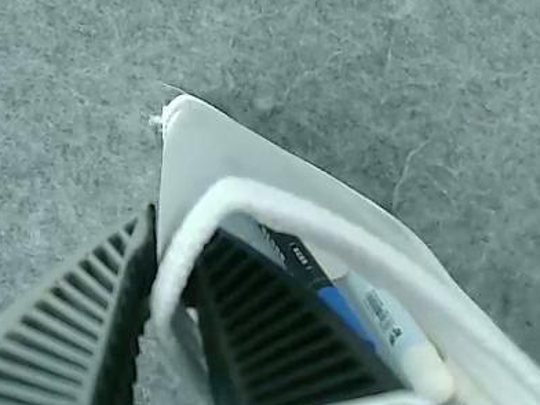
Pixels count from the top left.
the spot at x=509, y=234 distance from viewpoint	310 millimetres
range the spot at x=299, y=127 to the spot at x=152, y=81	72 millimetres
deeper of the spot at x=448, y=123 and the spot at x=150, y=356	the spot at x=448, y=123
